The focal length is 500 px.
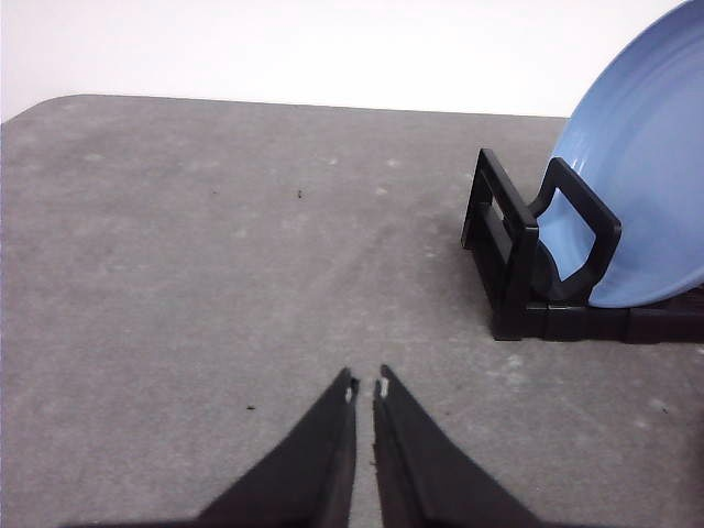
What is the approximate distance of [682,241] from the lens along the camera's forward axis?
0.933 ft

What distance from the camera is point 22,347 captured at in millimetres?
280

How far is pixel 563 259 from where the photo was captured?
0.349 meters

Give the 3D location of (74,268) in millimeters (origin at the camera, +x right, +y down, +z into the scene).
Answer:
(-200, 4, 345)

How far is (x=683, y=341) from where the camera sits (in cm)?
31.6

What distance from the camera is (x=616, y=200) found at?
0.347 metres

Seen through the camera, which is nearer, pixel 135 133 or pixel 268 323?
pixel 268 323

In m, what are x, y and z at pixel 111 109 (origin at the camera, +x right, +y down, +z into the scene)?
(-0.320, -0.194, 0.632)

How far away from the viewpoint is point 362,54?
0.663 metres

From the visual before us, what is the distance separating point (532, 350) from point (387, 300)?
0.096 m

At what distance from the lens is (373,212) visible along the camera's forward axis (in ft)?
1.444

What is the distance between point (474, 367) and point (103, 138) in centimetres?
48.0

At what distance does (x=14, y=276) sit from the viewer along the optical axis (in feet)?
1.095

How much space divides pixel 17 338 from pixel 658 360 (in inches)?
14.77

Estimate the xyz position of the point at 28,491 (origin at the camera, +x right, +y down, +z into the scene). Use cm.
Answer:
(-14.3, 9.6, 21.0)

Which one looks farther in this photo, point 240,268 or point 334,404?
point 240,268

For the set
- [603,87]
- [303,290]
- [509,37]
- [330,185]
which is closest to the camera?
[303,290]

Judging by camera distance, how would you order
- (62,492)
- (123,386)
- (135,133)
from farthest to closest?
1. (135,133)
2. (123,386)
3. (62,492)

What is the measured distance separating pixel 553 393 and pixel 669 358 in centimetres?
8.7

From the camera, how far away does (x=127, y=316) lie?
12.10 inches

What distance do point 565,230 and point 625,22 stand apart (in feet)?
1.453

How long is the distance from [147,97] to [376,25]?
0.322 meters

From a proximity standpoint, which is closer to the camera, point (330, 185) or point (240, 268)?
point (240, 268)
